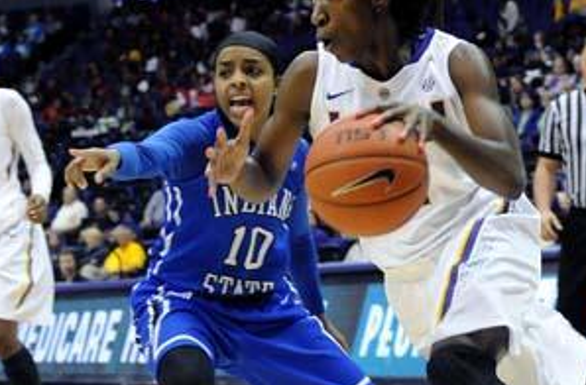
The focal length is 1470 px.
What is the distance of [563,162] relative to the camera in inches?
294

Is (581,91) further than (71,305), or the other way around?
(71,305)

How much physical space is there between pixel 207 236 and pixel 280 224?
0.28 metres

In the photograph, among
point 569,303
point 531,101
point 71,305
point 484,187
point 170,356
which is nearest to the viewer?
point 484,187

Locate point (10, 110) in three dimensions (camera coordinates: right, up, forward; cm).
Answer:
(-123, 35, 657)

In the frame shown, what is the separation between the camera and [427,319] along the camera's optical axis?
3510 mm

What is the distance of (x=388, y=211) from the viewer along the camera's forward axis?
10.6 ft

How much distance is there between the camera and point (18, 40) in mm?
36439

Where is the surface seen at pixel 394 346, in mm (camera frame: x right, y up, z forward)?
(688, -1050, 9957)

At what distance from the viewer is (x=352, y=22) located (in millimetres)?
3518

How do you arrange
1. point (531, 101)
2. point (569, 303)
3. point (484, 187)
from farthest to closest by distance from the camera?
point (531, 101) > point (569, 303) > point (484, 187)

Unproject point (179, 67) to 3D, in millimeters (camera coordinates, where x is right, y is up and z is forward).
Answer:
(-2367, 2618, 31359)

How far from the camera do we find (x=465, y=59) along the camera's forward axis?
11.5 ft

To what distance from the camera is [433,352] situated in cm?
338

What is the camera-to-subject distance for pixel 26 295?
6354mm

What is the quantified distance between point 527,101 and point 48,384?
7539 millimetres

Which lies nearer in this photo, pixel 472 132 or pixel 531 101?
pixel 472 132

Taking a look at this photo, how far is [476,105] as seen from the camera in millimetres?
3434

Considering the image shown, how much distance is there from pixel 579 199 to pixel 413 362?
8.89 ft

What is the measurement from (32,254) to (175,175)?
231 cm

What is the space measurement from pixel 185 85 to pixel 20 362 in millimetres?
23309

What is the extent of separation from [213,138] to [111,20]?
31527mm

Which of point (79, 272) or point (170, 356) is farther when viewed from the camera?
point (79, 272)
